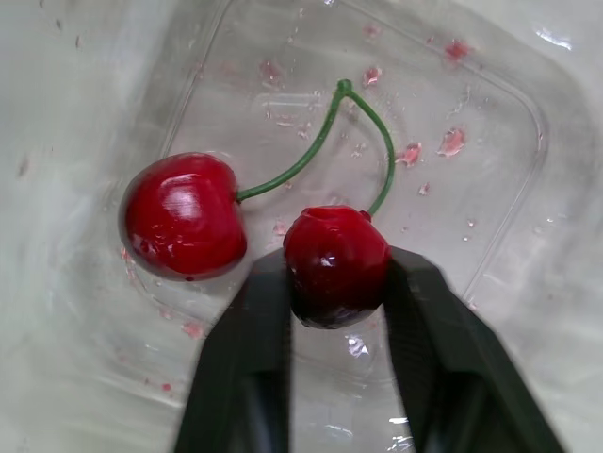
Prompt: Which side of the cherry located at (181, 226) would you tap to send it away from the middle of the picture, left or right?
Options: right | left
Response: right

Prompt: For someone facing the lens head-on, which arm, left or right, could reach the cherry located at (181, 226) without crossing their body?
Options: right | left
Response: right

